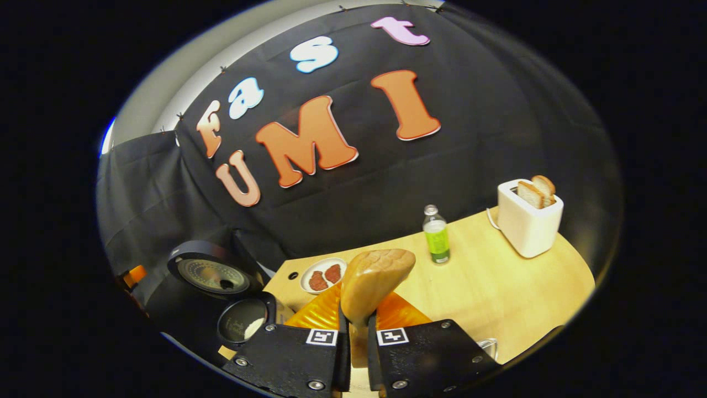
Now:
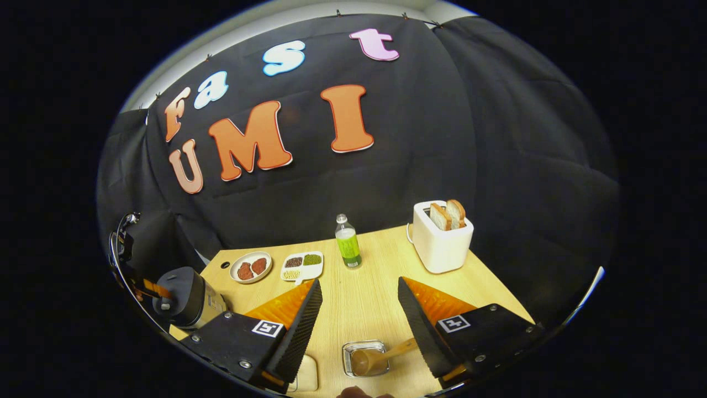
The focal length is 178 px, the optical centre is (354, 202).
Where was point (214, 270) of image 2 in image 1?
[281, 282]
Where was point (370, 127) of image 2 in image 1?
[433, 110]
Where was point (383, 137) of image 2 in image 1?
[447, 120]
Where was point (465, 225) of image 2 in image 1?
[555, 201]
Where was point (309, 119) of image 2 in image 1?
[366, 110]
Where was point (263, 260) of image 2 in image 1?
[336, 266]
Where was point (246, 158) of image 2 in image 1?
[305, 160]
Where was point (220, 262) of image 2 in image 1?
[286, 274]
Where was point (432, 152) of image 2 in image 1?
[496, 130]
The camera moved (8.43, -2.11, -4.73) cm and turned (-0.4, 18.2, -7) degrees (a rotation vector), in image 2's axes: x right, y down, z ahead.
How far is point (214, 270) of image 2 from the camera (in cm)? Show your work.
Same point in image 1: (281, 282)
Lens distortion: too large to triangulate
Depth ≈ 58.5 cm
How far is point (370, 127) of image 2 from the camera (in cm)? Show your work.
Same point in image 1: (433, 110)
Lens distortion: too large to triangulate
Depth ≈ 61.5 cm
